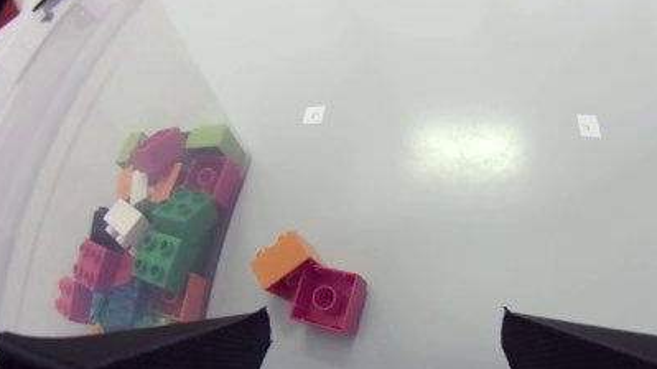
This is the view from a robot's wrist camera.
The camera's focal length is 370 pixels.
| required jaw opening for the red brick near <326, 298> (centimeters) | 3.7 |
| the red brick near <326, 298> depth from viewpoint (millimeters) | 197 |
